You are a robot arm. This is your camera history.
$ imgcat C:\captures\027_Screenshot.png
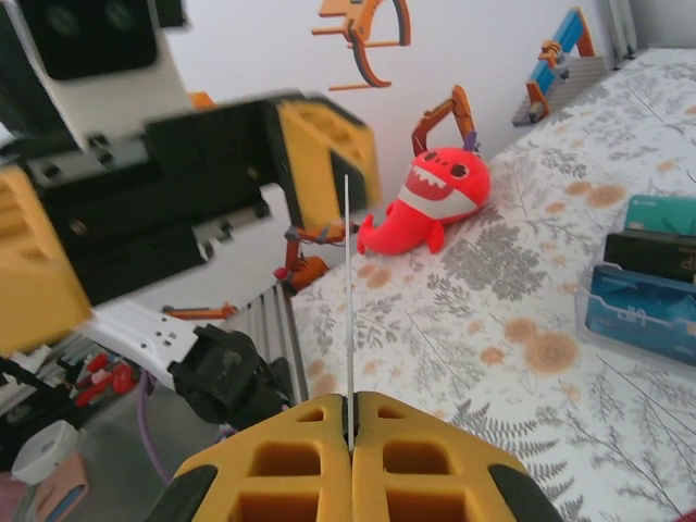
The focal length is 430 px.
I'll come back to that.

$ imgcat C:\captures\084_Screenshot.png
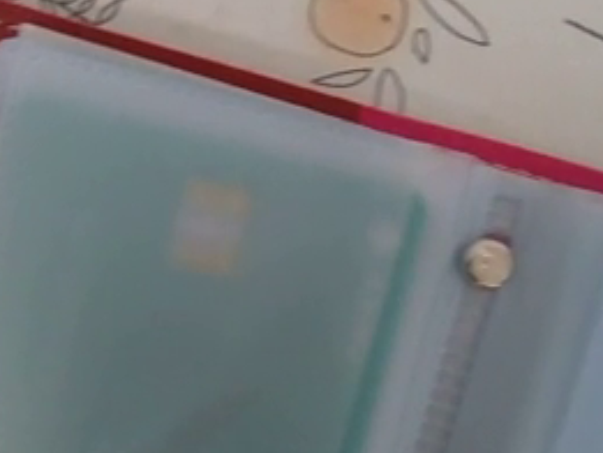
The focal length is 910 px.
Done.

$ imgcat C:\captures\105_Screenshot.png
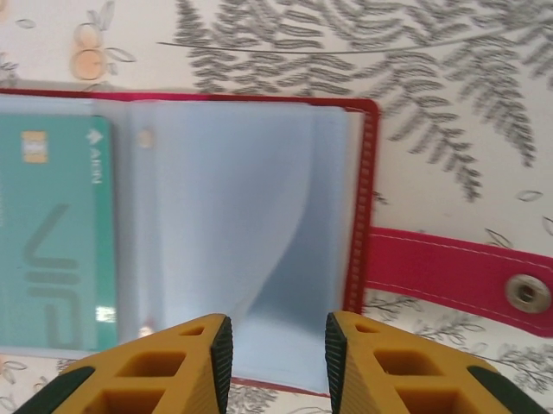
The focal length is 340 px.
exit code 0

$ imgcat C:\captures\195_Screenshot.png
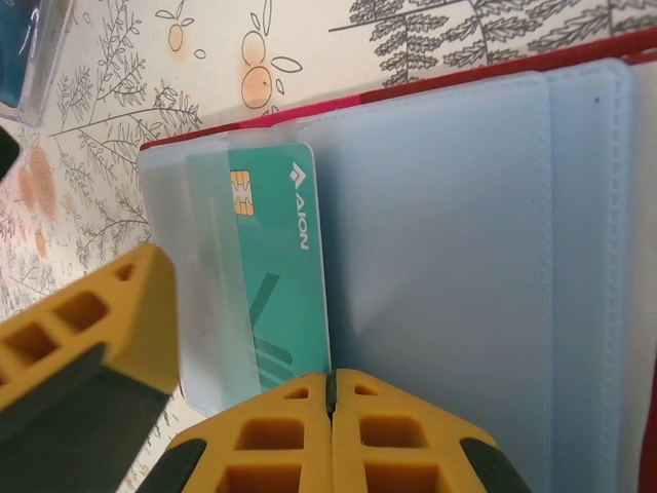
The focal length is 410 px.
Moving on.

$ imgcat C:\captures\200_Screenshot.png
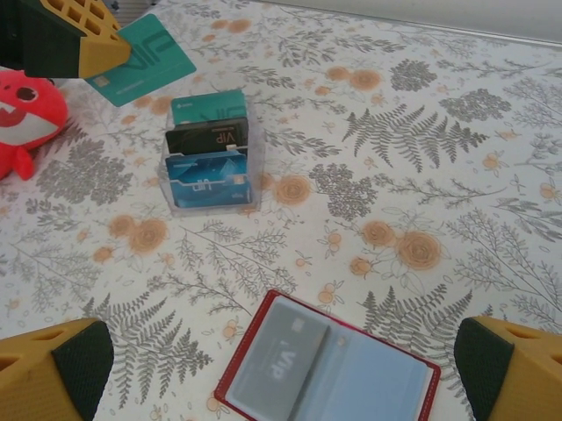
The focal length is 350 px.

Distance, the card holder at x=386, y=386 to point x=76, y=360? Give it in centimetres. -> 25.2 cm
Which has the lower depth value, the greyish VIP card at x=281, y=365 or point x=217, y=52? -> the greyish VIP card at x=281, y=365
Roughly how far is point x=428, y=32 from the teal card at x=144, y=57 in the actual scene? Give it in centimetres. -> 40.9 cm
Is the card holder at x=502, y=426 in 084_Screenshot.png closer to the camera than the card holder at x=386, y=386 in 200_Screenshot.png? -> yes
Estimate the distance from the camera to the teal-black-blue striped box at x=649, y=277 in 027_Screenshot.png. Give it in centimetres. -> 33.7 cm
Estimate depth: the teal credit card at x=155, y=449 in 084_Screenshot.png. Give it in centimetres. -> 11.6 cm
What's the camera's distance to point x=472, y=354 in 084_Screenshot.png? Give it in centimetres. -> 12.2 cm
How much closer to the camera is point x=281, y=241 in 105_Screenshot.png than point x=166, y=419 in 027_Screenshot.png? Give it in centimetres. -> 55.2 cm
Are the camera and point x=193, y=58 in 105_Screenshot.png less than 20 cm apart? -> yes
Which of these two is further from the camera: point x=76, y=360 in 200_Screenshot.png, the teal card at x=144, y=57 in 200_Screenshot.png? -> the teal card at x=144, y=57 in 200_Screenshot.png
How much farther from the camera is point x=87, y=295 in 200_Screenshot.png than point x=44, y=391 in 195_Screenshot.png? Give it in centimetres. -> 29.0 cm
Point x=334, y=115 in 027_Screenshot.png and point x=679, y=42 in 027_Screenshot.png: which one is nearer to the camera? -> point x=334, y=115 in 027_Screenshot.png
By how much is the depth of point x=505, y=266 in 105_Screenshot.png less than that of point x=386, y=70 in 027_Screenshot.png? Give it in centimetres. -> 57.4 cm
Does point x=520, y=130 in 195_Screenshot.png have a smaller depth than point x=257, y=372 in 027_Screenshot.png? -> yes
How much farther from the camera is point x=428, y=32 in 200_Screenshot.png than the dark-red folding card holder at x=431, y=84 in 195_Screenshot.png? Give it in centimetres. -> 40.9 cm
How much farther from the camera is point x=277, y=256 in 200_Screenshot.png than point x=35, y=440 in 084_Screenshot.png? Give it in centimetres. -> 23.8 cm
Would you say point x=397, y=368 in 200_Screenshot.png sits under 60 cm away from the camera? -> yes
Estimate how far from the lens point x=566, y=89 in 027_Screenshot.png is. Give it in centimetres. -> 76.8 cm
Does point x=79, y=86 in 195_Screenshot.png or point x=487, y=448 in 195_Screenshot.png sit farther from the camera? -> point x=79, y=86 in 195_Screenshot.png
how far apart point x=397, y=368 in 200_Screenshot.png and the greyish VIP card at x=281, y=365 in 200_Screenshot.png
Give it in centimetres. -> 9.4 cm
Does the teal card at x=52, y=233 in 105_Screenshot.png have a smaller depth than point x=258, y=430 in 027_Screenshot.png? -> no
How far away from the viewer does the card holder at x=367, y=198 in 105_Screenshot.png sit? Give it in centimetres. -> 11.5 cm
